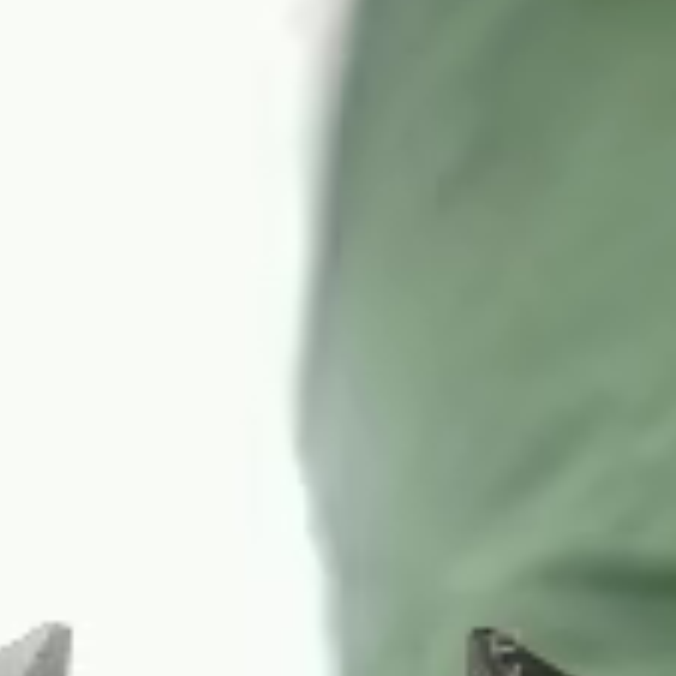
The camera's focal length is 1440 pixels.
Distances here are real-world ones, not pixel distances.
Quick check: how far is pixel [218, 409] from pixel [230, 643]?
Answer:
About 5.7 centimetres.
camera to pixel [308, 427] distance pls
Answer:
About 24.7 centimetres.
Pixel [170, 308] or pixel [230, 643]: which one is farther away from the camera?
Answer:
Pixel [230, 643].
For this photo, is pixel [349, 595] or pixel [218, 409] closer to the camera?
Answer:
Pixel [218, 409].
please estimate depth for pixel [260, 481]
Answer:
About 24.9 centimetres.
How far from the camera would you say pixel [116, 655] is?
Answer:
About 25.8 centimetres.
